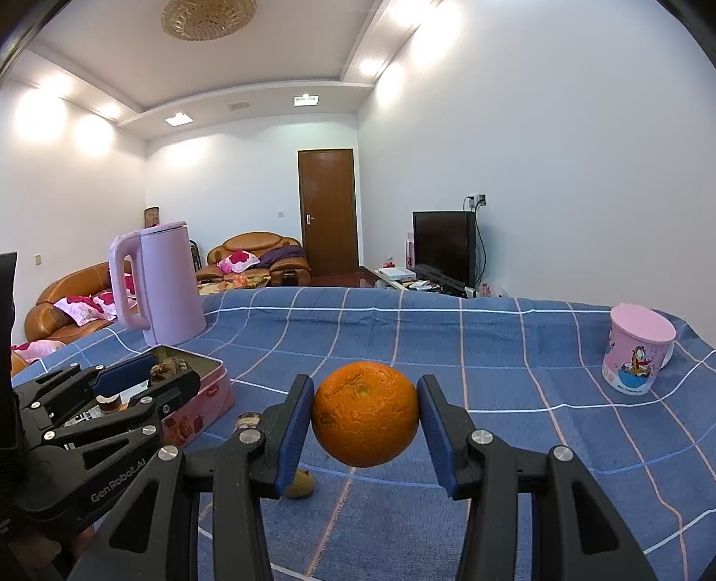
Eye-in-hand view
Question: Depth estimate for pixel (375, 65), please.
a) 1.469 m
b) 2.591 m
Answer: b

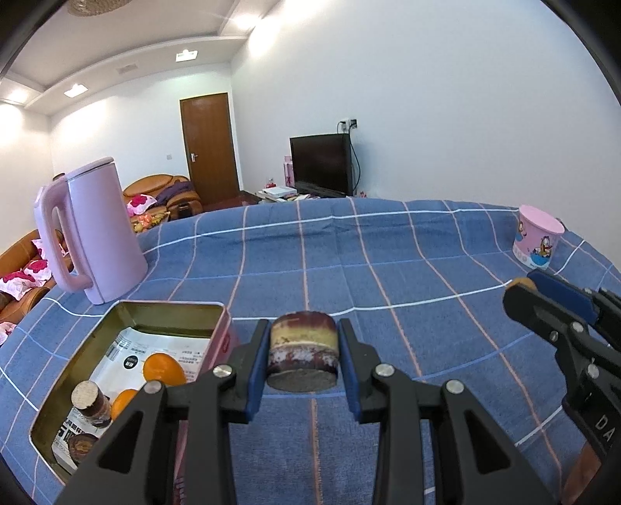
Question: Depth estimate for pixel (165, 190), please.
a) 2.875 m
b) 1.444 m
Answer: a

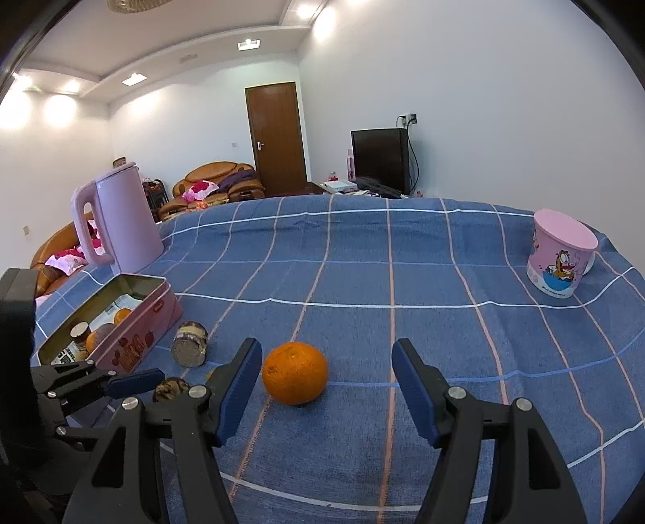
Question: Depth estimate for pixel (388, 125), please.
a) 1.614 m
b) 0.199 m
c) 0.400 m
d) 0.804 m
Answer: a

